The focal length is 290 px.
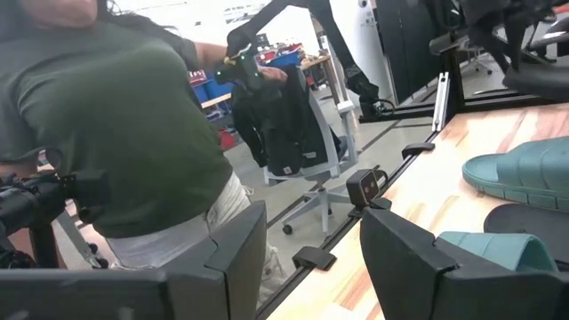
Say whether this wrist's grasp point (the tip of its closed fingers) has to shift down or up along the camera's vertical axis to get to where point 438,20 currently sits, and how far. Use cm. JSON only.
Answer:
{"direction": "up", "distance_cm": 34.0}

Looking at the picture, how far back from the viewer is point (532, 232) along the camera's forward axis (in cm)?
31.0

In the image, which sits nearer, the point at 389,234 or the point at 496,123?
the point at 389,234

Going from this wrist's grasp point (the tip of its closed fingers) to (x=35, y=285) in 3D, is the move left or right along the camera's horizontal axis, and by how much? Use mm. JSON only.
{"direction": "left", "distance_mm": 41}

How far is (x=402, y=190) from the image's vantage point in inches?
18.84

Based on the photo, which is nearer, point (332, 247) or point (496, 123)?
point (332, 247)

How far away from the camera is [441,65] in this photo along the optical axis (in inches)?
27.44

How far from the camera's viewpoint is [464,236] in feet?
0.863

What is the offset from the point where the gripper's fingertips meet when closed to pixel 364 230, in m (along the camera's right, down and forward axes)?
(0.016, 0.004, -0.014)

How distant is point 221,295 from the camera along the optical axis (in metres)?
0.054

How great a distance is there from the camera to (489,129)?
0.577 metres

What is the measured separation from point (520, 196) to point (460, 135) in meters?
0.272

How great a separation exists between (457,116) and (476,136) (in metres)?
0.151

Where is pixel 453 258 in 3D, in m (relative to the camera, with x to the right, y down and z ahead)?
(0.037, 0.021, 0.062)

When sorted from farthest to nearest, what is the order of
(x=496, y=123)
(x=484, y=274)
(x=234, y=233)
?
(x=496, y=123) → (x=234, y=233) → (x=484, y=274)

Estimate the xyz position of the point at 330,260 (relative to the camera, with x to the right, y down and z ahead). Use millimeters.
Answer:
(60, 129, 373)

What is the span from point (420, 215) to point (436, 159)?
0.180 metres

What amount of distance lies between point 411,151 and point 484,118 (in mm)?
192

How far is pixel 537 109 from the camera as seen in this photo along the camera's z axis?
0.587 m

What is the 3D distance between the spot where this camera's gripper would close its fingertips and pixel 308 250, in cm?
31.5

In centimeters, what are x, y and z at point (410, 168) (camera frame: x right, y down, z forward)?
(23.8, 1.3, 54.0)

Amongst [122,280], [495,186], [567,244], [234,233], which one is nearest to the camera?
[122,280]

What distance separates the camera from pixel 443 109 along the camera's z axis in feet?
2.218

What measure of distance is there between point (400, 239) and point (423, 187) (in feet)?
1.442

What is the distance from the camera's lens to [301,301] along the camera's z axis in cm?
33.2

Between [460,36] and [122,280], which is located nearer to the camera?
[122,280]

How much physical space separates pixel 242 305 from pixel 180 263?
2.0cm
